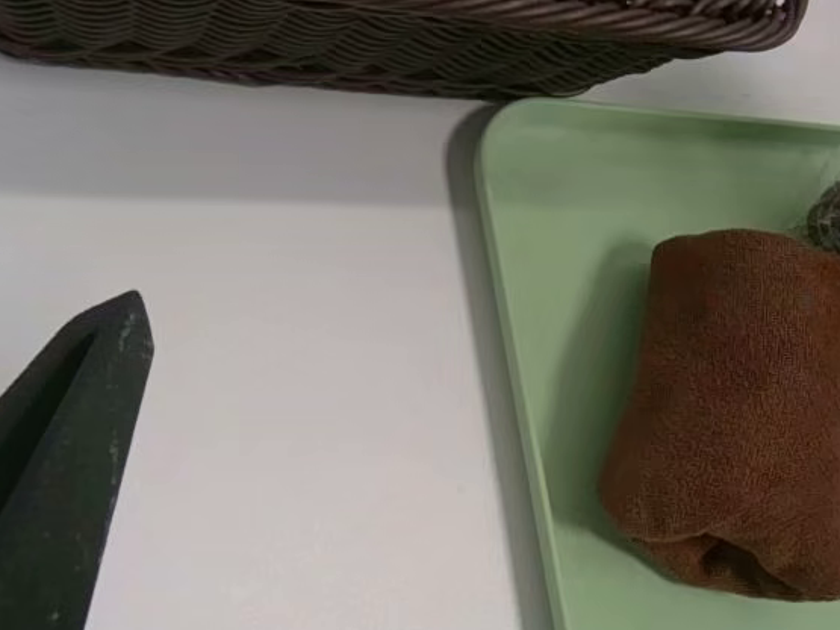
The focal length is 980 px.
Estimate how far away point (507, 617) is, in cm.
31.4
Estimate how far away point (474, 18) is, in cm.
27.6
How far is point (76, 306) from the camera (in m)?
0.301
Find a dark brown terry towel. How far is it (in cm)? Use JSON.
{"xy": [725, 474], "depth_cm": 29.6}
